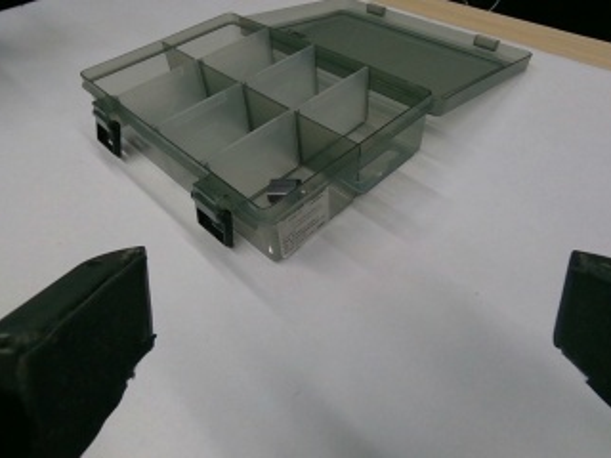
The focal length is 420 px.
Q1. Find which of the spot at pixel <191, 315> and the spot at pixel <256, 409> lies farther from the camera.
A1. The spot at pixel <191, 315>

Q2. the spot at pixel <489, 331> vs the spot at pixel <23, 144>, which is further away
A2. The spot at pixel <23, 144>

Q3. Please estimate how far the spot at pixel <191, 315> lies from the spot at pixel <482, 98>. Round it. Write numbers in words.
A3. Twenty-five centimetres

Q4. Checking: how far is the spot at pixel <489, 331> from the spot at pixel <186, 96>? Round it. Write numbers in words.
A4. Twenty-four centimetres

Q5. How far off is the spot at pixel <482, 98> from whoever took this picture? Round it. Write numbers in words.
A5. Thirty centimetres

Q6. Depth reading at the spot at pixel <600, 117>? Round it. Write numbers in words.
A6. Twenty-seven centimetres

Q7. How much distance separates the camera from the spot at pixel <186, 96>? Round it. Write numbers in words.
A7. Twenty-nine centimetres

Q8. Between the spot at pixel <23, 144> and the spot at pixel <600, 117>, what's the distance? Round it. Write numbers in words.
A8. Forty-one centimetres

